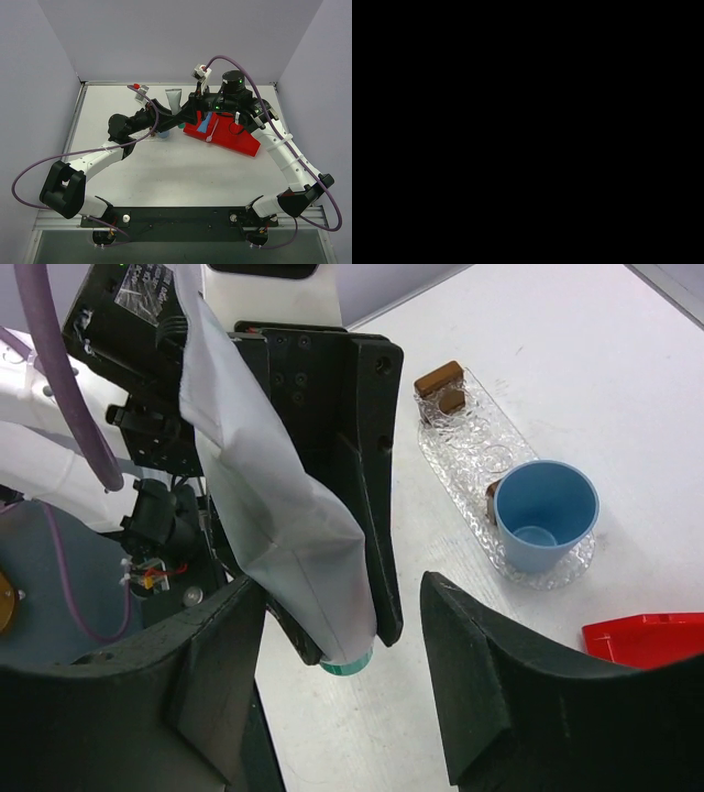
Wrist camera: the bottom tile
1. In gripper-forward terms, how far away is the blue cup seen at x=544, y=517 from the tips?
23.6 centimetres forward.
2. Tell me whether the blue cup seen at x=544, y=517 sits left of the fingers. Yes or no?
no
